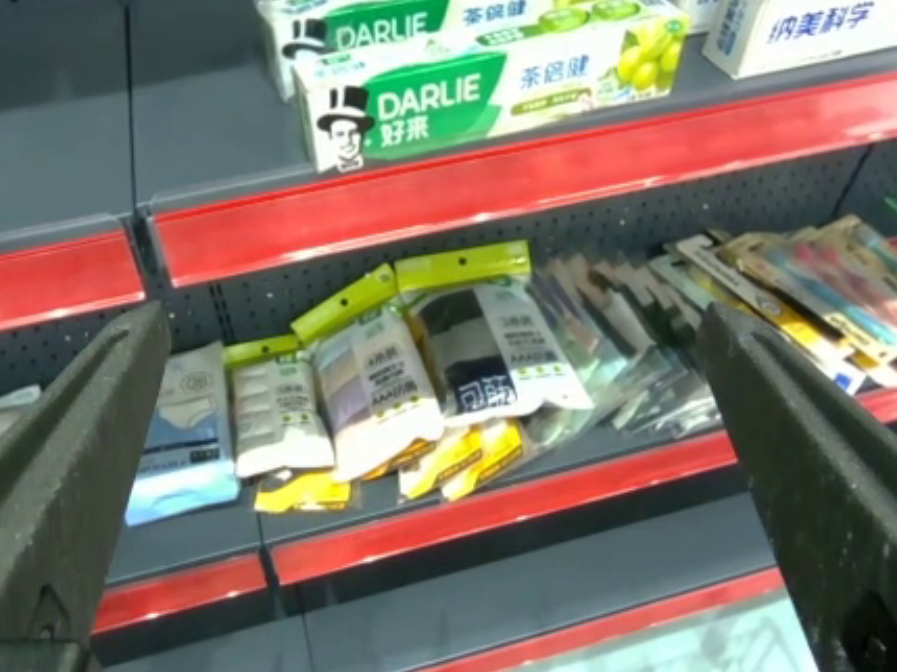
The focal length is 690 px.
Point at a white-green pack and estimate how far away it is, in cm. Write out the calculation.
Pixel: (418, 97)
Opposite edges: (488, 32), (508, 132)
Size in the image = √((508 − 488)² + (132 − 32)²) = 102 px
Actual size ≈ 5.4 cm
Distance from the camera = focal length × actual size ÷ size in the image = 690 × 5.4 ÷ 102 = 36.5 cm
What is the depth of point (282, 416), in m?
0.733
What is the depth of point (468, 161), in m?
0.390
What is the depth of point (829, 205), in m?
0.961
